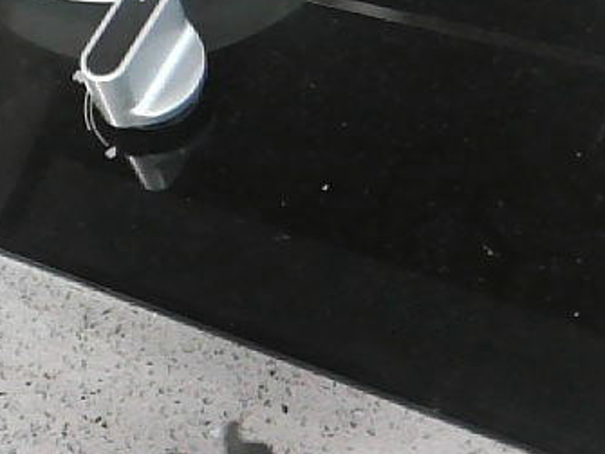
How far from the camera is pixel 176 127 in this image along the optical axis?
309 millimetres

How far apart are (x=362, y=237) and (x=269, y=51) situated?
0.261ft

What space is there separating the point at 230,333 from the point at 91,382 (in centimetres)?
4.7

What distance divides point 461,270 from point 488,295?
0.036ft

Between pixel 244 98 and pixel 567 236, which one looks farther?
pixel 244 98

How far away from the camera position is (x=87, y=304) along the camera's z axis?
28.7 cm

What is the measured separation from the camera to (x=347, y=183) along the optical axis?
29.5 cm

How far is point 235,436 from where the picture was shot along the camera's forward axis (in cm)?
24.4

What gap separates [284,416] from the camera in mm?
268

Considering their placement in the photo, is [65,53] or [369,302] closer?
[369,302]

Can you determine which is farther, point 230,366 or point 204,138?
point 204,138

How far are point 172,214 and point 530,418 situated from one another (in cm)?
12.7

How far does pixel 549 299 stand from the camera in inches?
10.73

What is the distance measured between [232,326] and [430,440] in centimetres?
6.8

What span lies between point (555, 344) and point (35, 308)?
16.3 cm

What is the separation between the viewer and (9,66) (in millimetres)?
327

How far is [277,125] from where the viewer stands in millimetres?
306

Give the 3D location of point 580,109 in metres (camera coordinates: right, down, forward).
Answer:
(0.087, -0.037, 0.299)

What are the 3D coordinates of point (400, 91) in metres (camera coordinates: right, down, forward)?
(0.032, -0.045, 0.308)

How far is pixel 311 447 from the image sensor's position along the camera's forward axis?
0.26 meters

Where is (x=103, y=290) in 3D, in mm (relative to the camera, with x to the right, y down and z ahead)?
(-65, 21, 288)
